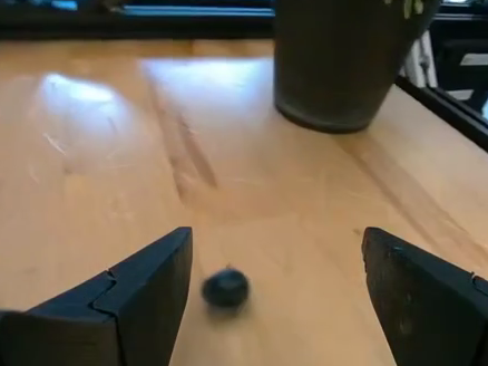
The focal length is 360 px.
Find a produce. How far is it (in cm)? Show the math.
Location: (225, 289)
Endpoints: (208, 305), (244, 274)
Apparent span = √((244 - 208)² + (305 - 274)²) = 48 px
Actual span ≈ 1.5 cm
Distance = focal length × actual span / apparent span = 360 × 1.5 / 48 = 11.2 cm
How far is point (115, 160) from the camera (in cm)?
17.6
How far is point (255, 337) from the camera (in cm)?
11.5
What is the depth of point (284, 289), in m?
0.130
